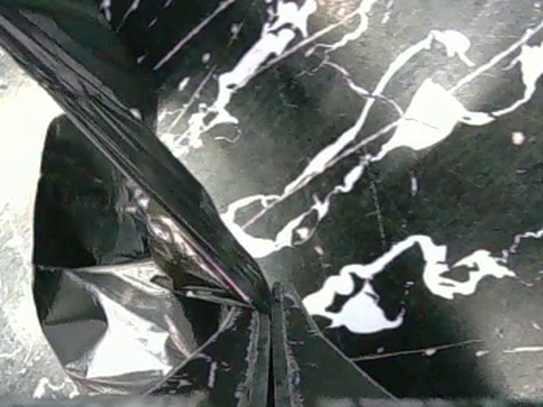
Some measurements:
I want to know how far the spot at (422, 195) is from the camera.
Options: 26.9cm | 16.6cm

16.6cm

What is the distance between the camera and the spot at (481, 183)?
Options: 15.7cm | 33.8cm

15.7cm

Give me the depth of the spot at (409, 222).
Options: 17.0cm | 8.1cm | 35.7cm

17.0cm

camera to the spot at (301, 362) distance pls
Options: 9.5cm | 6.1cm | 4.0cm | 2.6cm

9.5cm

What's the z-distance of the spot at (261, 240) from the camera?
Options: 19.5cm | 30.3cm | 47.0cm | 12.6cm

19.5cm

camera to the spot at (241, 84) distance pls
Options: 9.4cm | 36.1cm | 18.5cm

18.5cm

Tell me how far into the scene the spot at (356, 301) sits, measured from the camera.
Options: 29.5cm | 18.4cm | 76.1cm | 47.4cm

18.4cm

